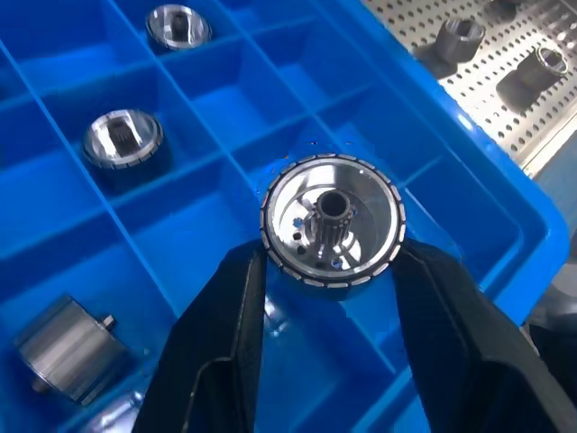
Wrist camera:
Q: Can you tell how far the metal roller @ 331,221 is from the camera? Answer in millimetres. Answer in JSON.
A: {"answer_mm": 90}
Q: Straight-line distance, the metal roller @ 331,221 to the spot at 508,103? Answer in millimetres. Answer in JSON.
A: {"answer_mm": 330}
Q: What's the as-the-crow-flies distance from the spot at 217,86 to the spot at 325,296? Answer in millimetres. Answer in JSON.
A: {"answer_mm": 154}
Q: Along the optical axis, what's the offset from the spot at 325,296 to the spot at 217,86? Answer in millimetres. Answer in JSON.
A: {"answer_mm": 106}
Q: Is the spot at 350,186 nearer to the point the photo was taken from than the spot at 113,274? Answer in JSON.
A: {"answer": true}
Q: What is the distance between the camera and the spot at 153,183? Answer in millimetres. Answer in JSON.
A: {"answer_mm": 145}
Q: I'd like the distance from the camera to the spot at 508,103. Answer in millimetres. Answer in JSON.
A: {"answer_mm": 329}
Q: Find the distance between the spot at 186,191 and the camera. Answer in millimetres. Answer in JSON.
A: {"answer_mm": 161}
